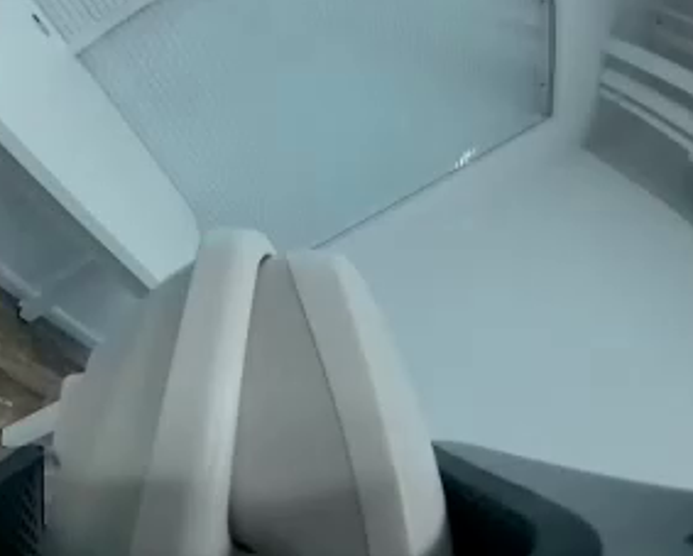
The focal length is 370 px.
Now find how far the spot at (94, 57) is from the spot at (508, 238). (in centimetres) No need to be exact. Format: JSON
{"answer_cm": 152}
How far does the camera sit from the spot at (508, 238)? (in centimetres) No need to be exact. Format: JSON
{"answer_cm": 146}
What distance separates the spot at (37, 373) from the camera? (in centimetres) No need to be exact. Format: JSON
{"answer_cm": 95}
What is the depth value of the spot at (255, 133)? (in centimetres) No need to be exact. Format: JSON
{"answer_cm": 109}
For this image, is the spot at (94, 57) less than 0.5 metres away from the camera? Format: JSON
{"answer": false}
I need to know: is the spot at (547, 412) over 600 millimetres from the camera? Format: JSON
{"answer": true}
